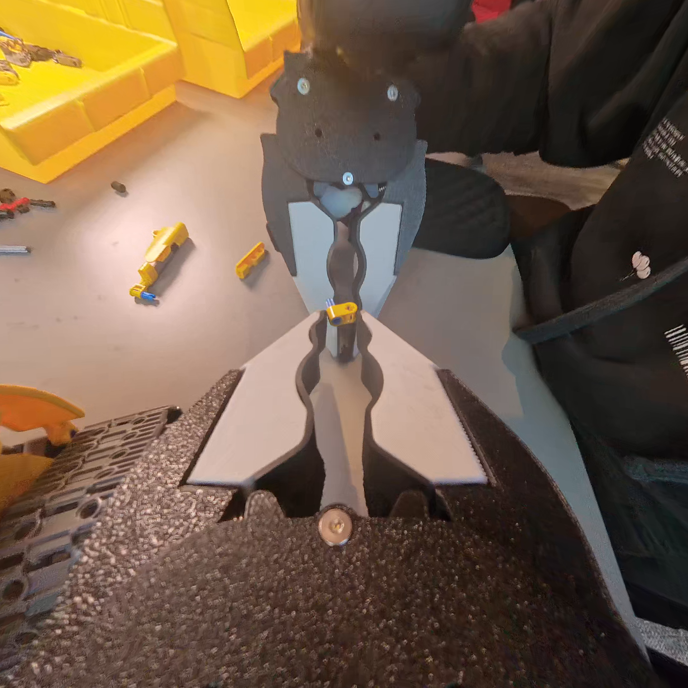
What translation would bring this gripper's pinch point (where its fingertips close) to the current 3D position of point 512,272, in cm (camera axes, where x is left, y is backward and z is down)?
(-16.3, -12.7, -5.5)

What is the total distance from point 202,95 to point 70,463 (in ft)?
1.420

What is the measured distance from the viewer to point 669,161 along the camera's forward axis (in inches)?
7.10

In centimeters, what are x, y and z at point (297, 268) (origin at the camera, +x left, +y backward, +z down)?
(2.8, -17.4, -4.5)

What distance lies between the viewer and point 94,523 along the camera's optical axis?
0.288ft

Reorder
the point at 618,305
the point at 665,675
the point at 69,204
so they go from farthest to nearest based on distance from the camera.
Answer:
the point at 665,675, the point at 69,204, the point at 618,305

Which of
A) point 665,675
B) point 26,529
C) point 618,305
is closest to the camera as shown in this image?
point 26,529

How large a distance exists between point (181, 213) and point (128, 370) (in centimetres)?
15.2

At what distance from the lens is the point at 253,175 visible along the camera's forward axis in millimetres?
297

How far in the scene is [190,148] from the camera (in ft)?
0.999

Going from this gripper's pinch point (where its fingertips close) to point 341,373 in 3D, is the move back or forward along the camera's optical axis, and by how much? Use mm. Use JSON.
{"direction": "forward", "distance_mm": 54}

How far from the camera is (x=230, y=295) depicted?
0.226 meters

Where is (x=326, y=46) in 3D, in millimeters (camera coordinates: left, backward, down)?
(8, -132, -136)

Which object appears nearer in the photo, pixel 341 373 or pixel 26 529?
pixel 26 529

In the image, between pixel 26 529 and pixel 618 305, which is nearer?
pixel 26 529

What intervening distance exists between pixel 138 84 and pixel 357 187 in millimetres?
274

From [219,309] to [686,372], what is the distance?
28.8cm

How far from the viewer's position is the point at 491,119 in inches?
10.30

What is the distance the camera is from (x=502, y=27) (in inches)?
9.07

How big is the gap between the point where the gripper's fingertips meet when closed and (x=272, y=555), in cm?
11.6

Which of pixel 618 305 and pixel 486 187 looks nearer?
pixel 618 305

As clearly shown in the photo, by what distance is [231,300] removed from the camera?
224 millimetres

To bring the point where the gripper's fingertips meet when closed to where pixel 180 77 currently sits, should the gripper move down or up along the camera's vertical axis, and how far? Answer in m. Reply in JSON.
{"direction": "up", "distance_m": 0.276}

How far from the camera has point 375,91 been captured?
141mm

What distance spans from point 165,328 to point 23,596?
15.6 centimetres

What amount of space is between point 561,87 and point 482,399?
0.276 m

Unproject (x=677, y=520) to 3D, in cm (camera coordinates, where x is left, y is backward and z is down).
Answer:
(-18.6, -16.1, 9.8)
